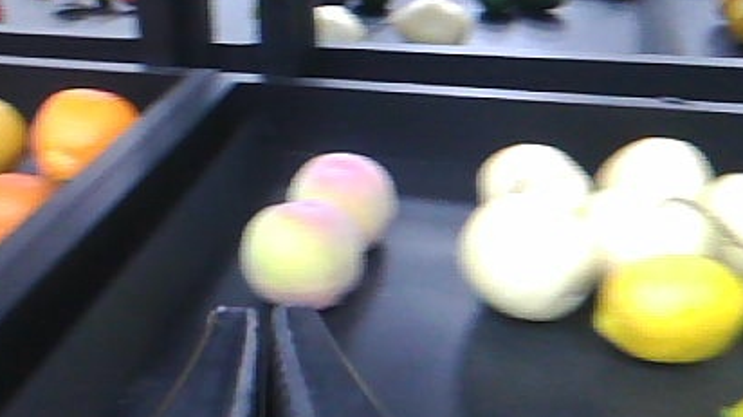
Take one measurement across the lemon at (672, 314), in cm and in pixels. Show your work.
Actual size: about 6.4 cm
Edge pixels: (672, 255), (672, 361)
Size in the image = 361 - 255 = 106 px
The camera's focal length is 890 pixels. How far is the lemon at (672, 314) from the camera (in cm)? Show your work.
Depth = focal length * actual size / size in the image = 890 * 6.4 / 106 = 53.7 cm
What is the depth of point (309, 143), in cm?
87.4
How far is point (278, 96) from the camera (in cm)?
86.5
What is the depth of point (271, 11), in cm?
86.7
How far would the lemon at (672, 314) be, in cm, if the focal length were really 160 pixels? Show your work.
Depth = focal length * actual size / size in the image = 160 * 6.4 / 106 = 9.7 cm
